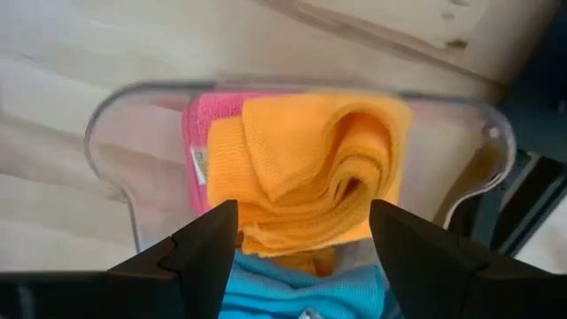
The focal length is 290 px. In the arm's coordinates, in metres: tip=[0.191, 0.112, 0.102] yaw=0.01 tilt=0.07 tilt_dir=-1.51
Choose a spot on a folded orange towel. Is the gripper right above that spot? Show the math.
Folded orange towel: at (309, 168)
Where the gripper would land: (298, 139)
Error right in the picture ≈ 0.007 m
Error up in the picture ≈ -0.017 m
Picture right, in the arm's axes = (cos(yaw), sin(yaw)) = (cos(0.01), sin(0.01)) = (1.000, 0.010)
Picture up, in the arm's axes = (-sin(yaw), cos(yaw)) = (-0.010, 1.000)
Move = error right × picture right + error up × picture up = 0.007 × (1.000, 0.010) + (-0.017) × (-0.010, 1.000) = (0.007, -0.017) m
Goal = tip + move = (0.191, 0.112) + (0.007, -0.017) = (0.198, 0.095) m
Distance to move = √(0.007² + (-0.017)²) = 0.018 m
Lined up (within 0.02 m)? 0.018 < 0.02, so yes
